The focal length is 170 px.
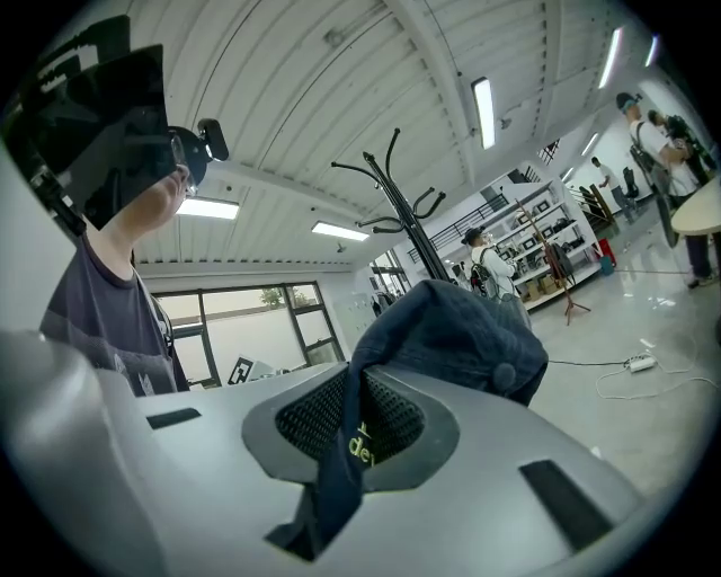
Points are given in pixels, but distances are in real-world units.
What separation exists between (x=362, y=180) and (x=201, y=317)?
10.831 ft

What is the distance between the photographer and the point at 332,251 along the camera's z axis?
154.88 inches

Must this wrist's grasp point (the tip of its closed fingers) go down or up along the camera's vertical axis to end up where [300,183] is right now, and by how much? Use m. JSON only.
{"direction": "up", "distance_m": 1.276}

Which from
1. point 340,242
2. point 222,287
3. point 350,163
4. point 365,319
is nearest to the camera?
point 350,163

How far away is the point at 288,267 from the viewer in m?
3.557

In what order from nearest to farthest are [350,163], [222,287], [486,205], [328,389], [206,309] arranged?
[328,389], [350,163], [206,309], [222,287], [486,205]

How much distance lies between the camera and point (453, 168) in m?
2.415

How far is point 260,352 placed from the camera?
273.4 centimetres

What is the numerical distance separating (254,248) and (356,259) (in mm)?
2877

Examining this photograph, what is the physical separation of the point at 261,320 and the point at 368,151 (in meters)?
3.271

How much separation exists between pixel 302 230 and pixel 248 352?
7.596 ft

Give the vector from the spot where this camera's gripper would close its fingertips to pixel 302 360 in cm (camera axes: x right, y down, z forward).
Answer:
(-114.0, 149.6, 314.8)

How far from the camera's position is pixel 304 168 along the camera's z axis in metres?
1.661

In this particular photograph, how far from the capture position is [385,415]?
0.081 metres

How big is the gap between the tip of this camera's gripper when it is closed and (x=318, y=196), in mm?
2293

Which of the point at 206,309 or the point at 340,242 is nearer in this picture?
the point at 206,309

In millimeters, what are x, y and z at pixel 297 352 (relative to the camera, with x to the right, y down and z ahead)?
(-1232, 1379, 3253)

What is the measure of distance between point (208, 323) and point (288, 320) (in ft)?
5.046

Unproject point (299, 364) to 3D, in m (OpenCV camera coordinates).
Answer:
(-1.191, 1.607, 3.157)

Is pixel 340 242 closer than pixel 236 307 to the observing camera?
No

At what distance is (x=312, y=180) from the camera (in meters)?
1.871

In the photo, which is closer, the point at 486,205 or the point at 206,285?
the point at 206,285

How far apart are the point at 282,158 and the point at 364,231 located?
6.450 ft

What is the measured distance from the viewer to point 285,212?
2.194 metres

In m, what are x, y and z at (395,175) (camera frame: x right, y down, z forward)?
(0.555, -1.617, 2.245)

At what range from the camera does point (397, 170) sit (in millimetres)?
2161

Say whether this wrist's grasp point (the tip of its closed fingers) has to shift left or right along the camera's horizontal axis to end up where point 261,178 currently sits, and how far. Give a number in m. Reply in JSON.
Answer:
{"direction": "left", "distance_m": 0.945}
